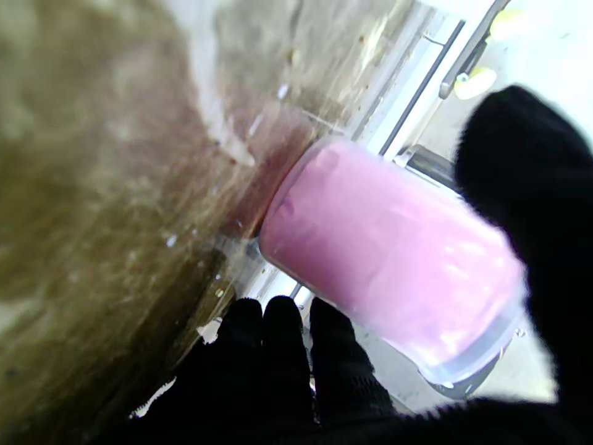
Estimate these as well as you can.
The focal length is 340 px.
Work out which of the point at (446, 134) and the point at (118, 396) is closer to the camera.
the point at (118, 396)
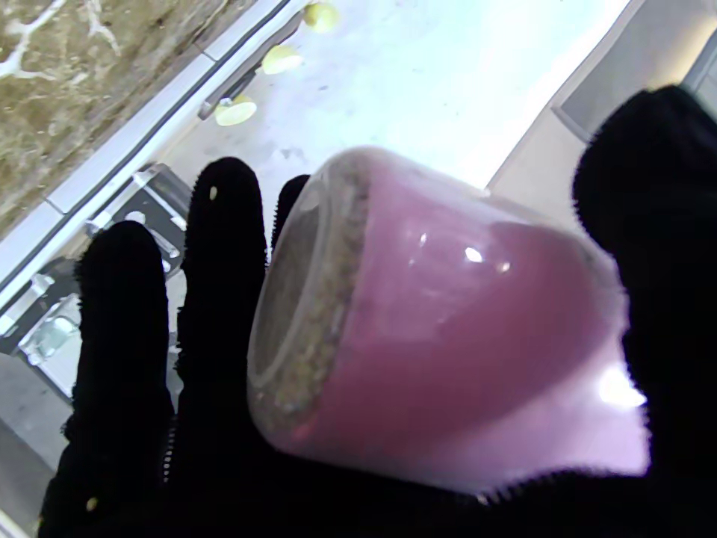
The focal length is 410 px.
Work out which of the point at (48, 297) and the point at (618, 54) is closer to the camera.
the point at (48, 297)
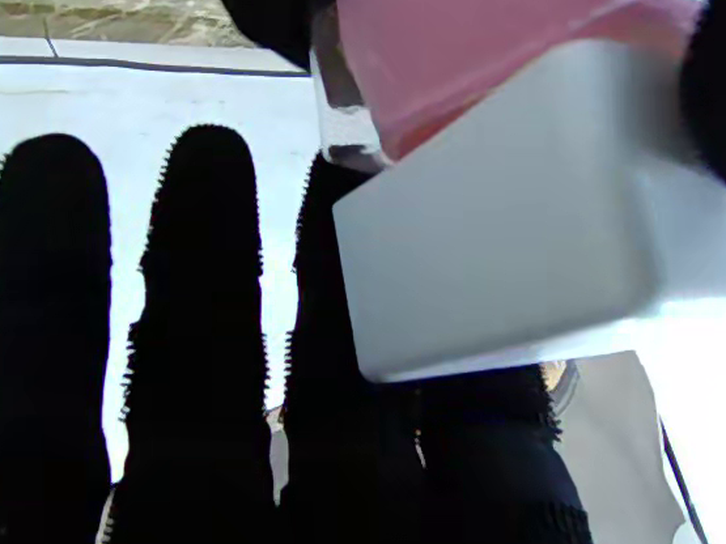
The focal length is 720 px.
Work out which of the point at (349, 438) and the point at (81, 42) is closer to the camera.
the point at (349, 438)
